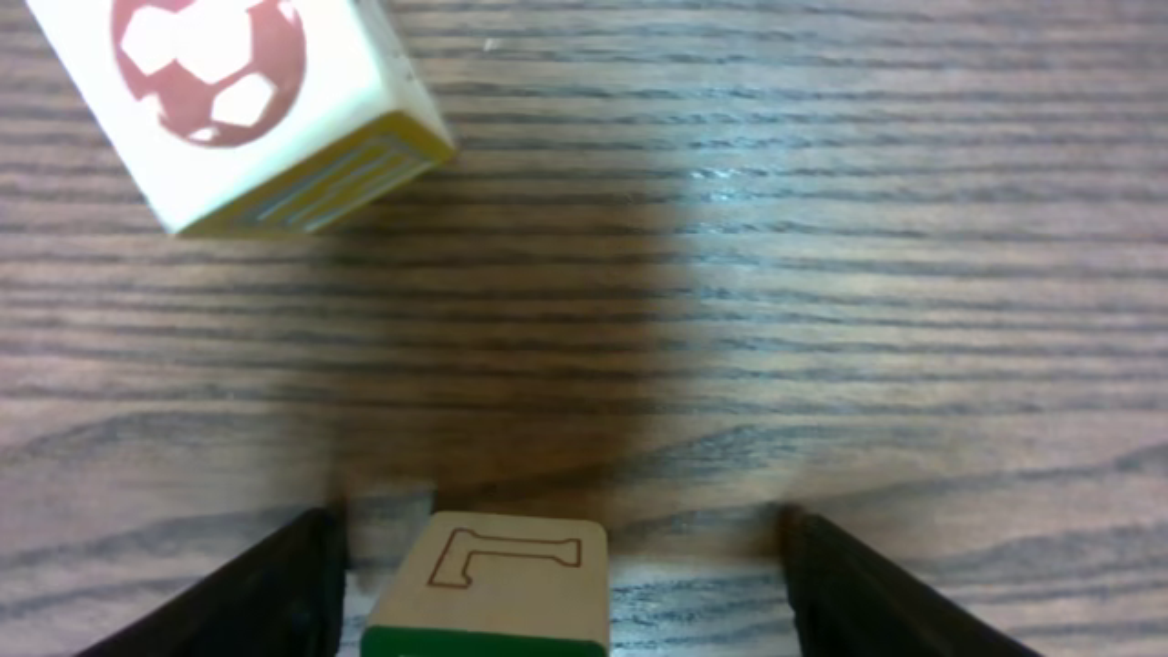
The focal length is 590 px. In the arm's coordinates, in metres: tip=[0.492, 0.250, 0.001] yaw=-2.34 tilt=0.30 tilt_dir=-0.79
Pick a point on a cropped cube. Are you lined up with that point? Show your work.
Cropped cube: at (497, 592)
Spot straight below the gripper: (577, 543)
Gap right in the picture ≈ -0.011 m
Gap up in the picture ≈ 0.003 m
Picture right, in the arm's axes = (cos(yaw), sin(yaw)) = (cos(-2.34), sin(-2.34)) = (-0.696, -0.718)
Picture up, in the arm's axes = (-sin(yaw), cos(yaw)) = (0.718, -0.696)
Move = gap right × picture right + gap up × picture up = -0.011 × (-0.696, -0.718) + 0.003 × (0.718, -0.696) = (0.010, 0.006) m
Target = tip + move = (0.492, 0.250) + (0.010, 0.006) = (0.502, 0.256) m
Length of the move = √(0.010² + 0.006²) = 0.012 m
Lined up (within 0.02 m)? 0.012 < 0.02, so yes
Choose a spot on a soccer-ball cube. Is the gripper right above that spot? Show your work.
Soccer-ball cube: at (212, 53)
Spot straight below the gripper: (577, 543)
Gap right in the picture ≈ -0.039 m
Gap up in the picture ≈ 0.066 m
Picture right, in the arm's axes = (cos(yaw), sin(yaw)) = (cos(-2.34), sin(-2.34)) = (-0.696, -0.718)
Picture up, in the arm's axes = (-sin(yaw), cos(yaw)) = (0.718, -0.696)
Move = gap right × picture right + gap up × picture up = -0.039 × (-0.696, -0.718) + 0.066 × (0.718, -0.696) = (0.075, -0.018) m
Target = tip + move = (0.492, 0.250) + (0.075, -0.018) = (0.567, 0.232) m
Length of the move = √(0.075² + (-0.018)²) = 0.077 m
Lined up (within 0.02 m)? 0.077 ≥ 0.02, so no
